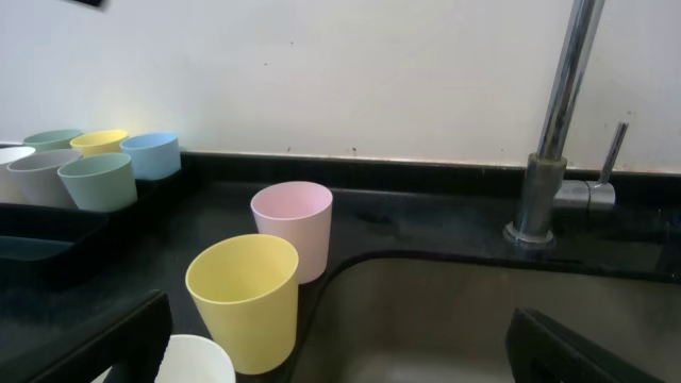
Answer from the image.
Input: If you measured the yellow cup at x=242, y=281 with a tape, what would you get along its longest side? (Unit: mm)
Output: Around 102 mm, longest side.
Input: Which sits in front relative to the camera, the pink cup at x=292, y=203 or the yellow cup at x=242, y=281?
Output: The yellow cup is closer to the camera.
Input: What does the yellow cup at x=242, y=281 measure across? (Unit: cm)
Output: Looks like 6.7 cm.
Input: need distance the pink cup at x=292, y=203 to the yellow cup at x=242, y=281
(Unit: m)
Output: The distance is about 0.113 m.
